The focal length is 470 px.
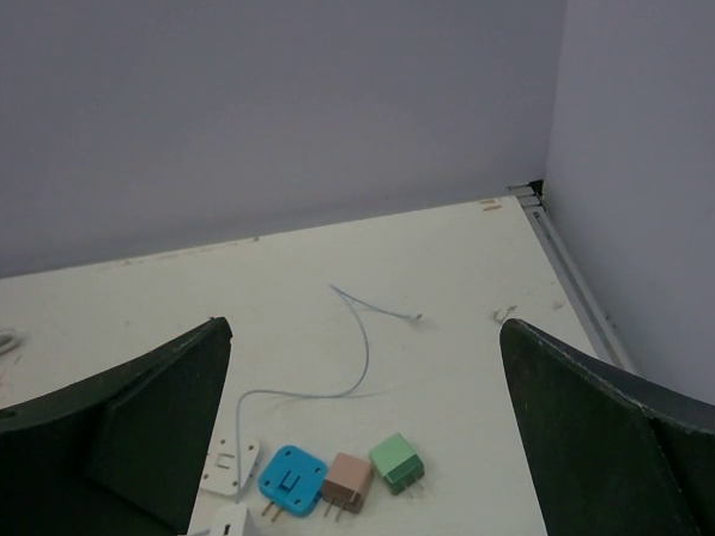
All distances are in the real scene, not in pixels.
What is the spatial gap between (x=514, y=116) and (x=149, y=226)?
0.646 meters

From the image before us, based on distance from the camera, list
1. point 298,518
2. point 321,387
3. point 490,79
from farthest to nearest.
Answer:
point 490,79, point 321,387, point 298,518

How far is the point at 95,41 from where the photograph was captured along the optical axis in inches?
24.83

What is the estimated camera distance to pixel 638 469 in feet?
0.238

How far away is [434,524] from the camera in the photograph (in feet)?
1.442

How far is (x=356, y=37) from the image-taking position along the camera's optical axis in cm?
64.4

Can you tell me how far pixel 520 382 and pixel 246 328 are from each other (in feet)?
1.882

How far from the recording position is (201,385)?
125mm

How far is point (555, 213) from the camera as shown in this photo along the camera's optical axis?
77.9 cm

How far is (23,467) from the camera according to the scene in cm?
6.2

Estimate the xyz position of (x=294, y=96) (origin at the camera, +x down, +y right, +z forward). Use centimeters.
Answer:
(-25.2, -9.3, 69.5)

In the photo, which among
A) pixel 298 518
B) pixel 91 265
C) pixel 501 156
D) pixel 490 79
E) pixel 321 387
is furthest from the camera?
pixel 91 265

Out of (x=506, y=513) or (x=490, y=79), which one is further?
(x=490, y=79)

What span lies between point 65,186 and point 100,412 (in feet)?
2.752

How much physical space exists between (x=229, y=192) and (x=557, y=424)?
29.92 inches

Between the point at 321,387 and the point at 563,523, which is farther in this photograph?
the point at 321,387

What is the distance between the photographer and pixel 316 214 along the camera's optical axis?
0.836m

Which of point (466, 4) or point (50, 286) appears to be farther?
point (50, 286)

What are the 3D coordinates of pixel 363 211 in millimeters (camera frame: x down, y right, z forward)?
(-99, 11, 828)

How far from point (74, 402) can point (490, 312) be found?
0.577m

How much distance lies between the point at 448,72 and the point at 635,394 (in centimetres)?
67.6

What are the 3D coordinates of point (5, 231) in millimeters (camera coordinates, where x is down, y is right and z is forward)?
(-64, -619, 834)

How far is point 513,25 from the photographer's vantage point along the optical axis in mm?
641
